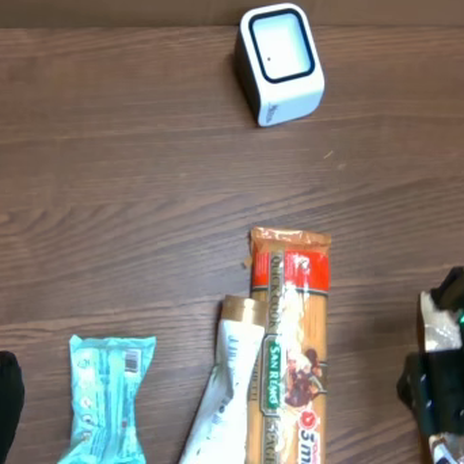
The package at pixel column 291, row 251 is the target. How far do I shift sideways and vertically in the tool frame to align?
0.051 meters right; 0.181 meters down.
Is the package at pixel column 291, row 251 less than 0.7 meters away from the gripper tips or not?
Yep.
